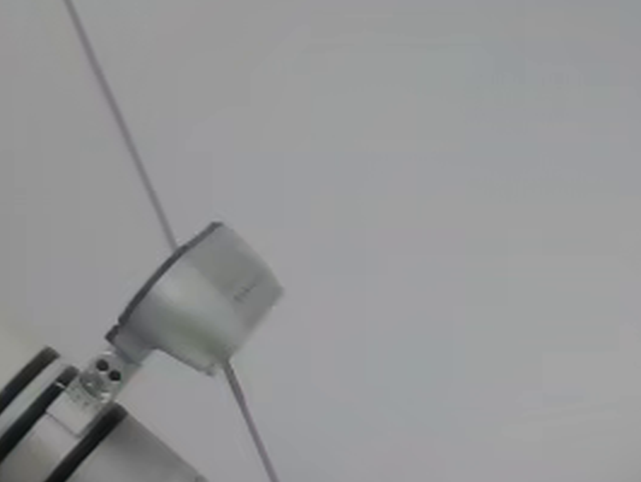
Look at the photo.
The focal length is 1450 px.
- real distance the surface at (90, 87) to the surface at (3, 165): 0.07 m
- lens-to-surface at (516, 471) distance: 0.91 m
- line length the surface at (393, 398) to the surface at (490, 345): 0.07 m
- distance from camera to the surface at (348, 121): 0.91 m
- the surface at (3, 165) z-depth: 0.85 m
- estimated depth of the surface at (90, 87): 0.87 m
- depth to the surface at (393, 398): 0.90 m
